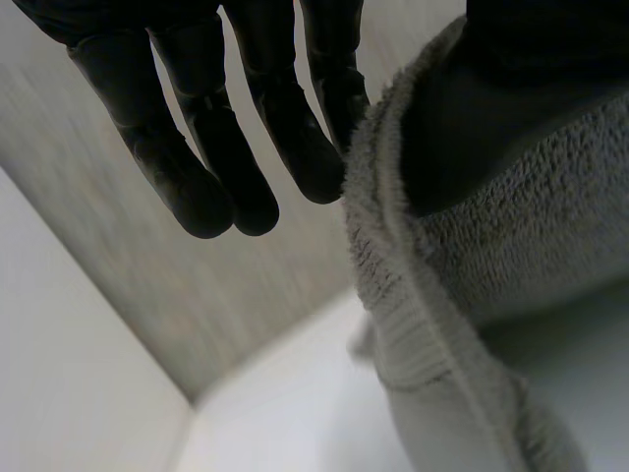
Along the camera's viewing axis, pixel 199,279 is 63 centimetres out.
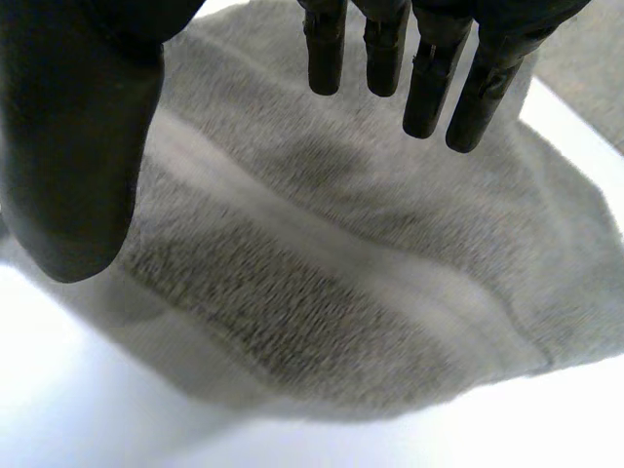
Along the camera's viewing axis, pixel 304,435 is 16 centimetres out.
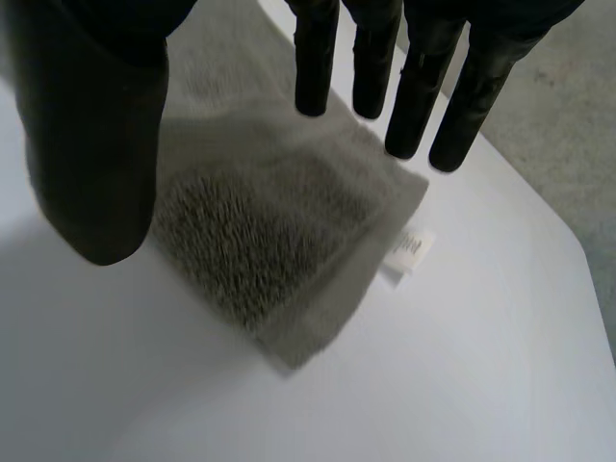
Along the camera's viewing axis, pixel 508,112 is 57 centimetres out.
